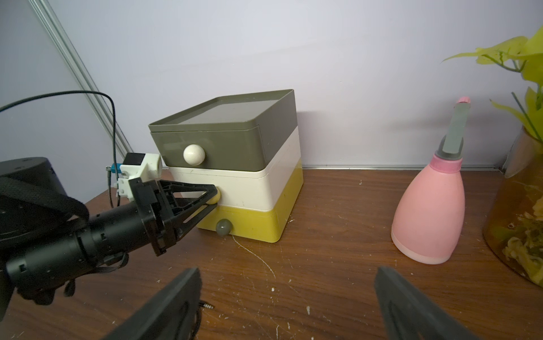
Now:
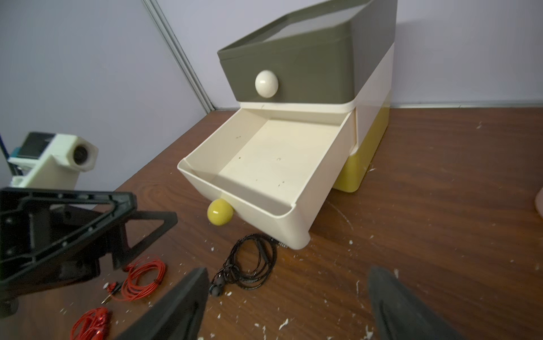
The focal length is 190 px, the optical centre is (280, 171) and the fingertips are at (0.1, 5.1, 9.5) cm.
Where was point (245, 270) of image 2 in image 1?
out of view
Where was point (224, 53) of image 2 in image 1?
[155, 127]
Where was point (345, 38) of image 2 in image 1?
[253, 128]
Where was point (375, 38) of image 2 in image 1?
[279, 125]
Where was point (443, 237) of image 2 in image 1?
[340, 270]
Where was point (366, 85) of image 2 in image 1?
[275, 157]
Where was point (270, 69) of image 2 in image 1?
[198, 144]
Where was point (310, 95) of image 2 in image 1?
[231, 165]
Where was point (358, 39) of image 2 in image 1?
[263, 129]
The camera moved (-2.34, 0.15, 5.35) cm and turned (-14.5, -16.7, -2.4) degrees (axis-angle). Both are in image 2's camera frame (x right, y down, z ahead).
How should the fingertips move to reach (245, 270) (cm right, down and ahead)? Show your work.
Same point in image 1: out of view, so can't triangulate
Depth by eye ≈ 27.7 cm
Right of the camera ≈ -5.2 cm
Down from the camera ≈ 13.5 cm
From the fingertips = (right, down, depth) − fingertips = (-5.2, 13.5, 27.7) − (0.1, 5.1, 9.5) = (-5.3, 8.4, 18.2) cm
Would closing now pinch that exact spot? no
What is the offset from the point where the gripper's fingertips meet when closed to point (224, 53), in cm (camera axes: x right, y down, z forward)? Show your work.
Same point in image 1: (155, 127)
Lens distortion: small, but non-square pixels can throw off triangulation
Depth by eye ≈ 25.4 cm
Right of the camera ≈ -7.5 cm
Down from the camera ≈ -14.6 cm
From the fingertips = (right, down, depth) − fingertips = (-7.5, -14.6, 25.4) − (0.1, 5.1, 9.5) = (-7.6, -19.7, 15.9) cm
Would closing now pinch that exact spot? no
